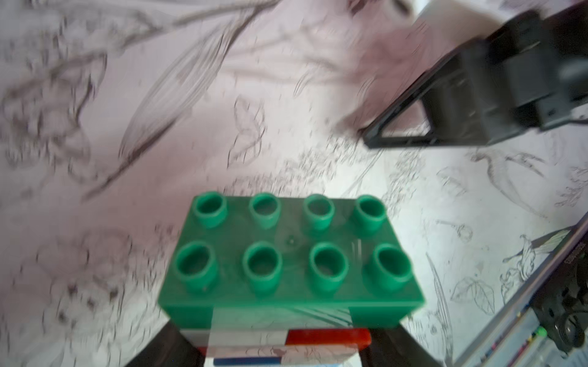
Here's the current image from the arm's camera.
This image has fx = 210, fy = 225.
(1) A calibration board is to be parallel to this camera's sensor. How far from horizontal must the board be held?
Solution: About 15 degrees
